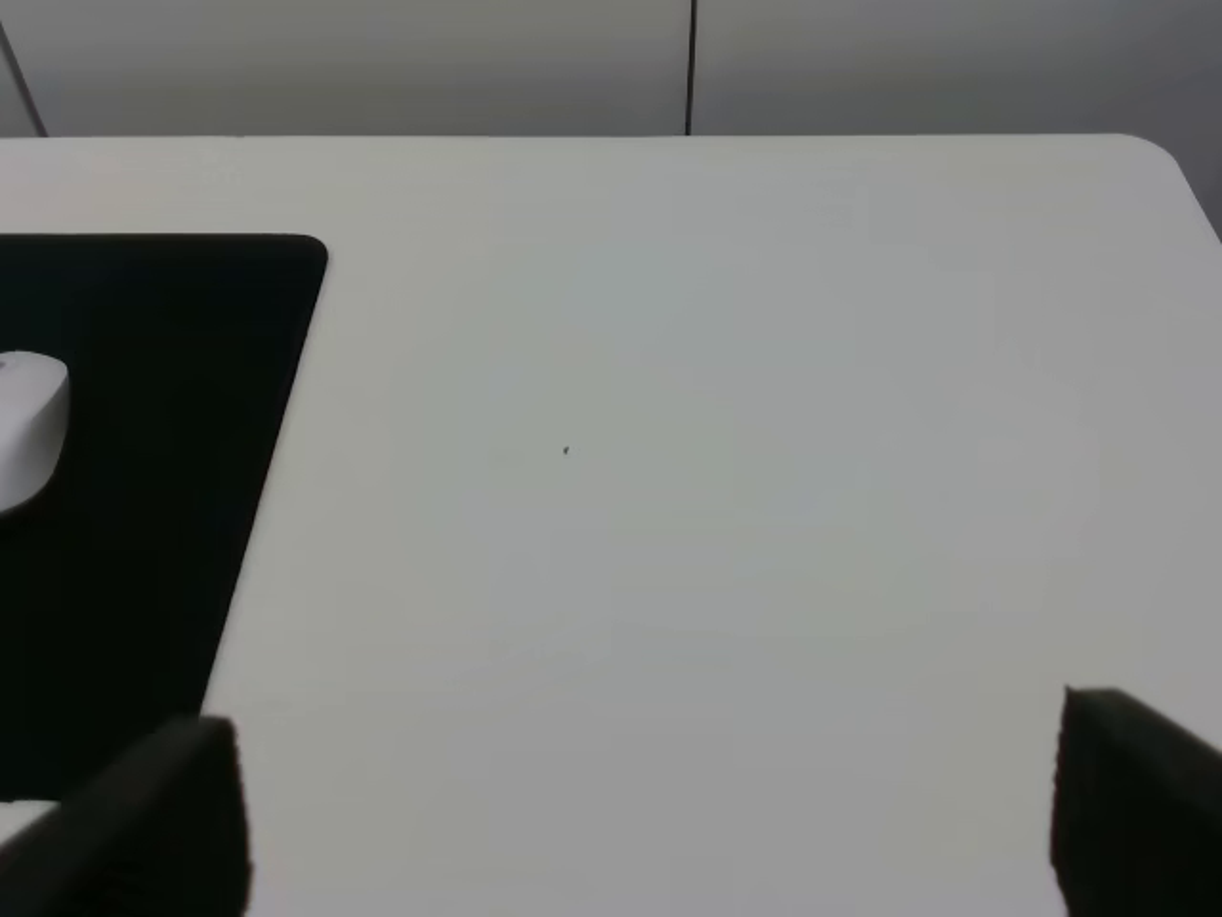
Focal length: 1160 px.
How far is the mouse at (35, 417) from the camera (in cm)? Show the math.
Real span ≈ 6.1 cm
Opposite edges: (35, 354), (35, 495)
Apparent span = 495 − 354 = 141 px
Distance = focal length × real span / apparent span = 1160 × 6.1 / 141 = 50.2 cm
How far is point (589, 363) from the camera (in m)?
0.533
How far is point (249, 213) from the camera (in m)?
0.607
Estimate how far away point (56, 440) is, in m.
0.490
